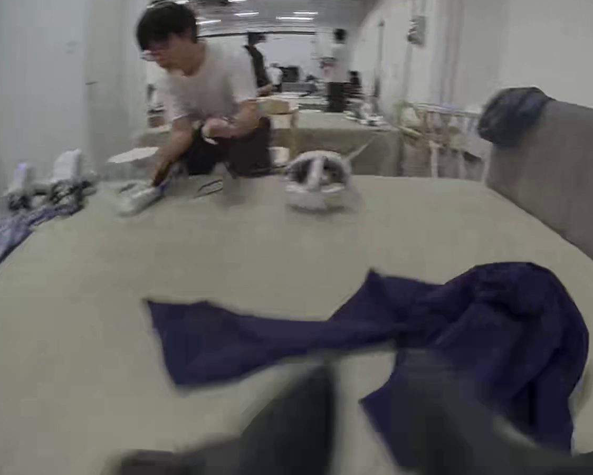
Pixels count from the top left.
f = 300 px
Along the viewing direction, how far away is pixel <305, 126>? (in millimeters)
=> 2004 mm.
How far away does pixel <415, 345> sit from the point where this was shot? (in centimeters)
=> Roughly 35 cm from the viewpoint.
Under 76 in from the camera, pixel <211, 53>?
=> yes
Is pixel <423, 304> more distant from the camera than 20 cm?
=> yes
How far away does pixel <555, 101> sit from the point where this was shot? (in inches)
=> 23 in from the camera.
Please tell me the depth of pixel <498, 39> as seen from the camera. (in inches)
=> Its depth is about 93 in.
